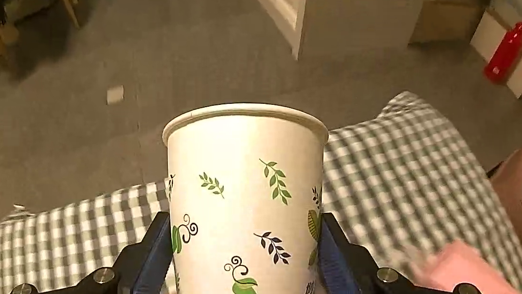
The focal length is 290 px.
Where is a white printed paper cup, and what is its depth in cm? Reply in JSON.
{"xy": [243, 165], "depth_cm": 8.9}
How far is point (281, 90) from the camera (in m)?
1.047
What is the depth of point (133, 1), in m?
1.510
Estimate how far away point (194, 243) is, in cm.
8.7
